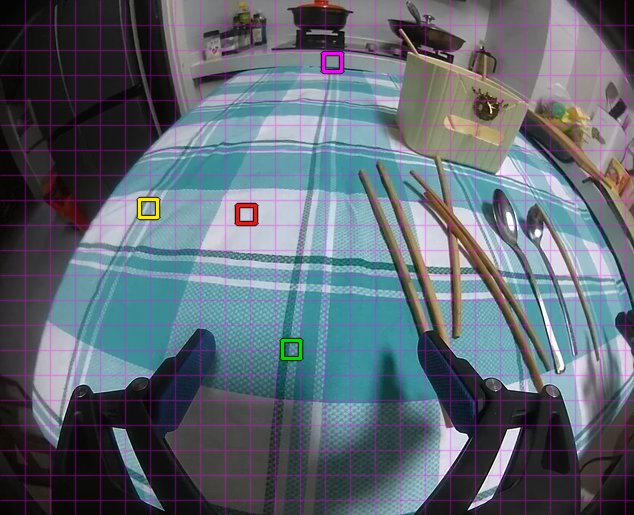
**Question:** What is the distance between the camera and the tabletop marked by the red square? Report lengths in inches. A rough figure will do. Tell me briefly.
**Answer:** Estimated at 8 inches.

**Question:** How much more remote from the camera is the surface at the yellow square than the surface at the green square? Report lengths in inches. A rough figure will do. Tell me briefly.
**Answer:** Around 3 inches deeper.

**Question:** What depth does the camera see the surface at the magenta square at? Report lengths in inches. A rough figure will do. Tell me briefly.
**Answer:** That's 21 inches.

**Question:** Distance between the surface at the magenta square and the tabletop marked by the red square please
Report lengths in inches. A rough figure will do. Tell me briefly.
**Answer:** Roughly 25 inches.

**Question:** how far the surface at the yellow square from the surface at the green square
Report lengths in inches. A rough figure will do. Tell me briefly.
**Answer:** It comes to 8 inches.

